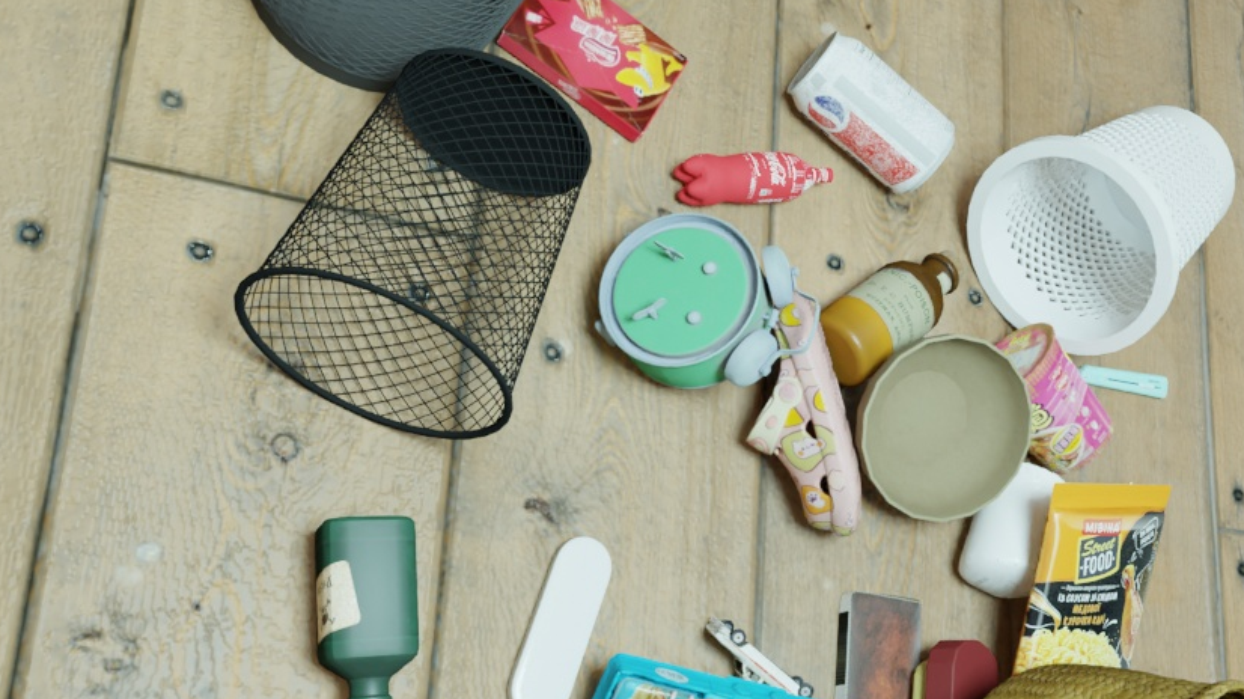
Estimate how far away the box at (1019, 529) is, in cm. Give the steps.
Edges: (1034, 463), (985, 593)
Real size ≈ 11.8 cm
Apparent size = √((1034 − 985)² + (593 − 463)²) = 139 px
Focal length ≈ 1380 px
Distance = focal length × real size ÷ apparent size = 1380 × 11.8 ÷ 139 = 117.2 cm
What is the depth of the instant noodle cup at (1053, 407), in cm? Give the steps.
Edges: (1008, 333), (1086, 462)
Real size ≈ 13.2 cm
Apparent size = √((1086 − 1008)² + (462 − 333)²) = 151 px
Distance = focal length × real size ÷ apparent size = 1380 × 13.2 ÷ 151 = 120.6 cm
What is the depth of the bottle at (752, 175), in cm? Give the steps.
Edges: (675, 178), (832, 172)
Real size ≈ 13.0 cm
Apparent size = √((832 − 675)² + (178 − 172)²) = 157 px
Distance = focal length × real size ÷ apparent size = 1380 × 13.0 ÷ 157 = 114.3 cm
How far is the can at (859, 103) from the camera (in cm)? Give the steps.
Edges: (809, 58), (938, 168)
Real size ≈ 14.6 cm
Apparent size = √((938 − 809)² + (168 − 58)²) = 170 px
Distance = focal length × real size ÷ apparent size = 1380 × 14.6 ÷ 170 = 118.5 cm
